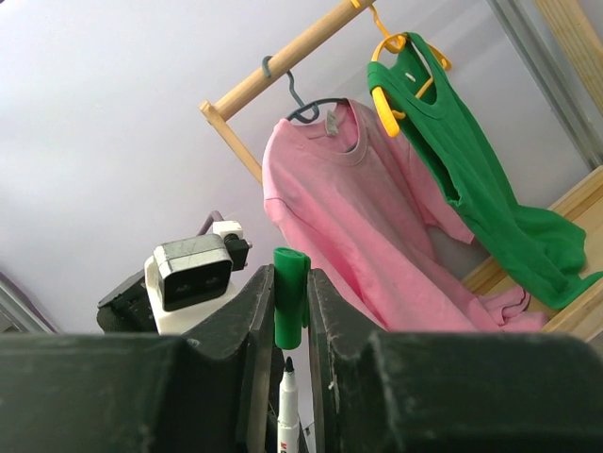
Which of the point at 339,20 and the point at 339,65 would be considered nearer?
the point at 339,20

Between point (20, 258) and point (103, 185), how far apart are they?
19.0 centimetres

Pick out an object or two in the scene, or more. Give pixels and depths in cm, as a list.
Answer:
- cap (290, 293): 13.8 cm

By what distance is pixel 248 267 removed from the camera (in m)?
0.67

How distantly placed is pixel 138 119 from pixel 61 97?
125 millimetres

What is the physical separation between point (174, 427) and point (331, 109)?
0.60 m

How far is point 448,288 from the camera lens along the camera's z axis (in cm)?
62.1

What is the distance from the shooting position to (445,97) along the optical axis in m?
0.55

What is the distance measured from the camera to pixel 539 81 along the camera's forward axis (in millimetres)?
703

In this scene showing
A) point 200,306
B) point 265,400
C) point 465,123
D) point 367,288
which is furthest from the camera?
point 465,123

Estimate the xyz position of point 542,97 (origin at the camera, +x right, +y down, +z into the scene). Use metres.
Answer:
(0.479, -0.259, 0.714)

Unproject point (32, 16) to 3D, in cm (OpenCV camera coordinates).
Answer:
(-41.6, -33.7, 57.9)

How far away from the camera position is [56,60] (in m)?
0.59

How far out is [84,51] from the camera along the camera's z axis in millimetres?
592

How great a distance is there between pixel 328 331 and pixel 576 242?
2.399ft

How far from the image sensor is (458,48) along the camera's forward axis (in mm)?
683

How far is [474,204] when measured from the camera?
1.507 feet

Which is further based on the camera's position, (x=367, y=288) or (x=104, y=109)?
(x=104, y=109)
